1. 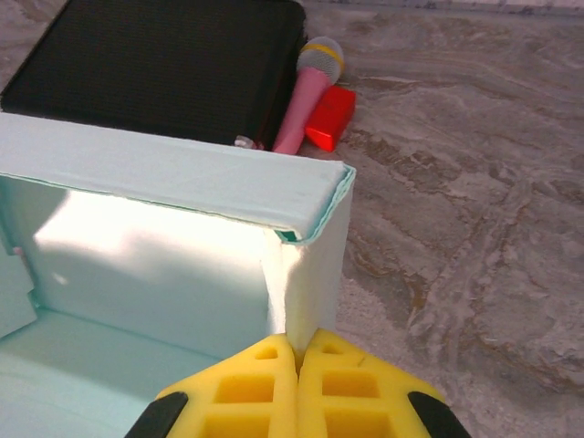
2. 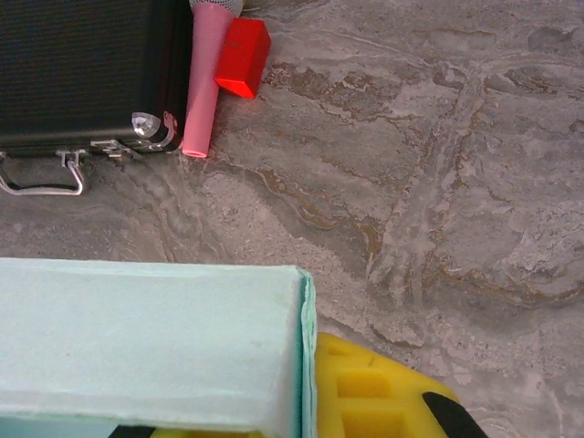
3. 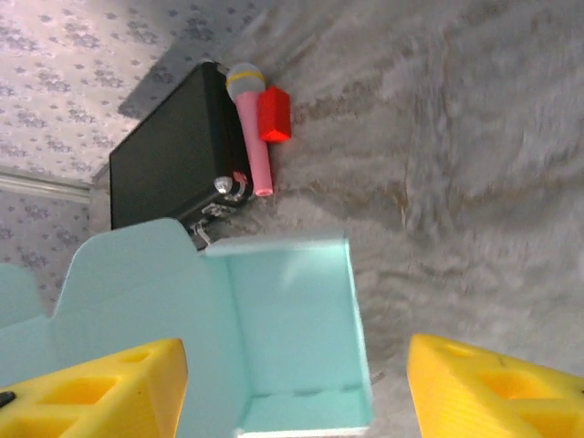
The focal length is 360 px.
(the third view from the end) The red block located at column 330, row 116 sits 36 cm from the camera.
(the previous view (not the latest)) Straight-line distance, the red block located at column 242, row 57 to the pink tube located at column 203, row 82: 4 cm.
